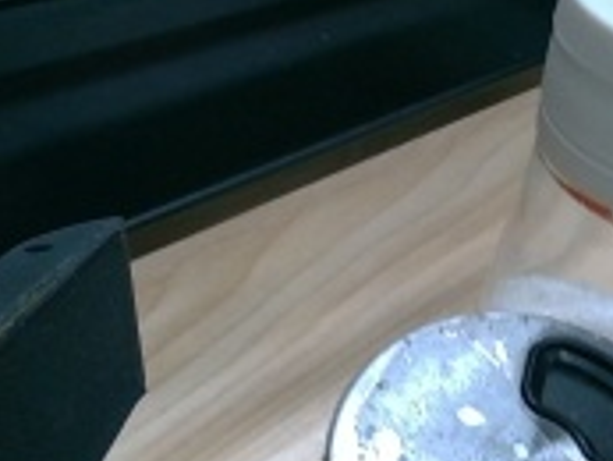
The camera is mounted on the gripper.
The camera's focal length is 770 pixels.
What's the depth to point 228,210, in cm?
27 cm

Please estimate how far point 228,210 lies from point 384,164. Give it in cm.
6 cm

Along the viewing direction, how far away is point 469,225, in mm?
265 mm

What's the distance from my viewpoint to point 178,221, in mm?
261 mm

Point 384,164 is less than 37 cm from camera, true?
yes

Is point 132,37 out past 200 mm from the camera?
yes

